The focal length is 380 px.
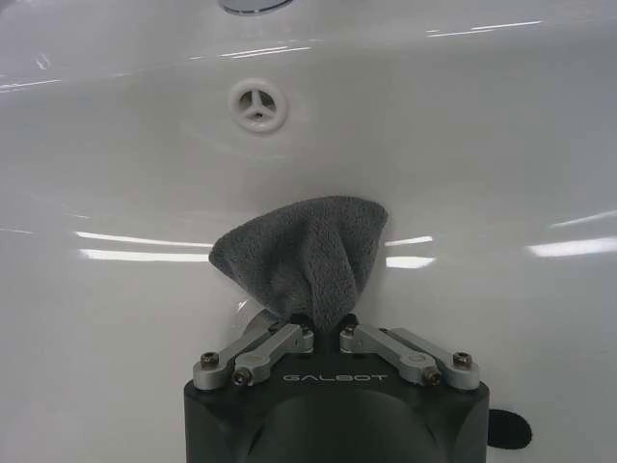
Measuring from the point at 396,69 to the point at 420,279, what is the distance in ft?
0.35

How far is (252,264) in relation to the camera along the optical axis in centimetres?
18.0

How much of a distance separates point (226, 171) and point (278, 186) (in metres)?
0.03

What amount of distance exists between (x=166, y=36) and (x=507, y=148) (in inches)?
7.06

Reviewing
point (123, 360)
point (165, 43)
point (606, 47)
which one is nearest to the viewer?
point (606, 47)

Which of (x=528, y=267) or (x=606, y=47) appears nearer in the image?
(x=606, y=47)

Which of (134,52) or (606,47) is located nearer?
(606,47)

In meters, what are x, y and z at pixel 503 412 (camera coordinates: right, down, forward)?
(0.099, 0.087, 0.181)

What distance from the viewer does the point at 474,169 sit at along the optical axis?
0.607ft

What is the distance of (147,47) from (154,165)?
6.1cm

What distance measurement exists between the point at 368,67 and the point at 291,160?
0.06m

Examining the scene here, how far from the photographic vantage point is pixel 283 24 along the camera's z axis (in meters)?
0.17

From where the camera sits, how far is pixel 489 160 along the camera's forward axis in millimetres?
181

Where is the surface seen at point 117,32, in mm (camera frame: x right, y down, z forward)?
(-101, -110, 203)

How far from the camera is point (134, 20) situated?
0.664 feet

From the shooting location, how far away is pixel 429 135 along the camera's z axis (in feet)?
0.58

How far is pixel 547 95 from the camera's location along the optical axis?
161 millimetres

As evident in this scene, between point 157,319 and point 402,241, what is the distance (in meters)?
0.16

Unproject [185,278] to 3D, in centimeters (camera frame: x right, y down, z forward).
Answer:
(-7.2, 2.7, 23.0)

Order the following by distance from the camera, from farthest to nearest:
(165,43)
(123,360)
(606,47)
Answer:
(123,360) → (165,43) → (606,47)

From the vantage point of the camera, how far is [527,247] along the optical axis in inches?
7.60

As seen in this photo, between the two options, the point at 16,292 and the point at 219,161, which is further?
the point at 16,292

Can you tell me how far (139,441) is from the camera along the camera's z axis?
0.22 meters
